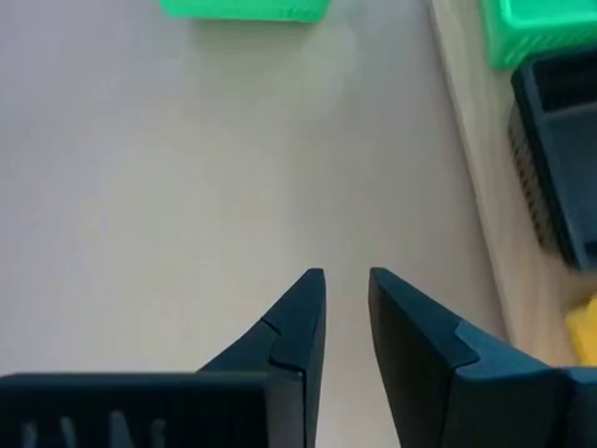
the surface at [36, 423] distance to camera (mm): 36
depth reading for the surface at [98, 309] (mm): 331
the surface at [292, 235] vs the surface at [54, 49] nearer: surface at [292, 235]
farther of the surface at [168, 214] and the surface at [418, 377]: surface at [168, 214]
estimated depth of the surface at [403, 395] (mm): 81
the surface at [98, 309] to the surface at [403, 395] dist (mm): 311
